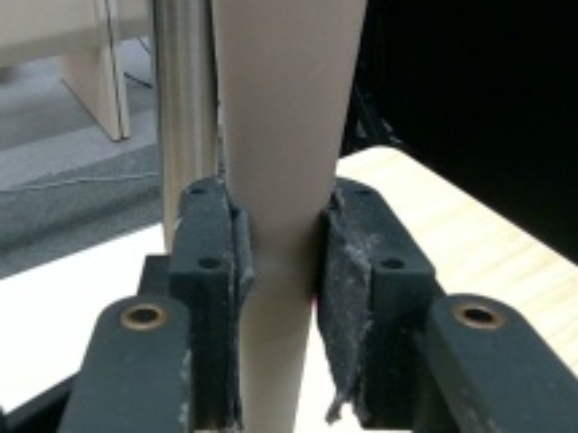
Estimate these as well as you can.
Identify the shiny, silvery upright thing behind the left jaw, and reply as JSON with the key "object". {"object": "metal pole"}
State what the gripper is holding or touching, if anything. The gripper's jaws are around a smooth, pale, tapered upright object.
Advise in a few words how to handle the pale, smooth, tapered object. Grip gently and keep it upright.
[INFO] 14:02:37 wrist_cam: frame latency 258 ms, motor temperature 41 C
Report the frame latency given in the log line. The frame latency is 258 ms.
Give the depth of the steel stand pole seen at (181, 36) relative to the camera. Answer in a sentence. It's roughly 0.16 m from the lens.
